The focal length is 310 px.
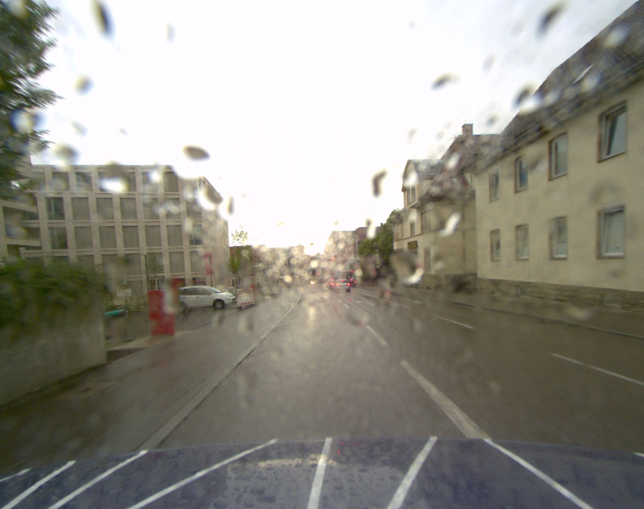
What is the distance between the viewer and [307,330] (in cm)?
1011

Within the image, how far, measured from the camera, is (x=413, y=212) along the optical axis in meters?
29.7

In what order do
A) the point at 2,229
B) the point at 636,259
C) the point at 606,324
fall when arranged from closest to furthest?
the point at 606,324, the point at 636,259, the point at 2,229

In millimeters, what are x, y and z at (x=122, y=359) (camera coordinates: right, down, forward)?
(-4470, 2386, 6870)

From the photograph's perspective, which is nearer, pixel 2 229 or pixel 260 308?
pixel 260 308

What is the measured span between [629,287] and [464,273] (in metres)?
15.5

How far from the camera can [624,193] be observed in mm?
9106

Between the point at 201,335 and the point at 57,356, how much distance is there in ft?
16.1

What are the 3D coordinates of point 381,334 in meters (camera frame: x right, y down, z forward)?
(1.73, 2.32, 8.74)

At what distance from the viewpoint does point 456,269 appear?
2424 centimetres

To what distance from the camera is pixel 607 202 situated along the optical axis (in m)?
9.67

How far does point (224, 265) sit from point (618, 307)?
43.4 metres

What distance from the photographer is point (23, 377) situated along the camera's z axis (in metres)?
4.24

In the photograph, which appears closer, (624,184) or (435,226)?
(624,184)

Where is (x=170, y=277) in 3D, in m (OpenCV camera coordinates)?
(-21.25, 3.35, 43.97)

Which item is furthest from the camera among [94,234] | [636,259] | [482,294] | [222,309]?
[94,234]

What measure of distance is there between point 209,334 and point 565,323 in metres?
10.8

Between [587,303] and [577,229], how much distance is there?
8.49 feet

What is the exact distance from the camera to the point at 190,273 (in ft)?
146

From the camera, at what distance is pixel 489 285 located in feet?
53.5

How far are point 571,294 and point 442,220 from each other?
14.5m

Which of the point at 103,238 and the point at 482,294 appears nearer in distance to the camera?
the point at 482,294

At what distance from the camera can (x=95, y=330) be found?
5.68 meters
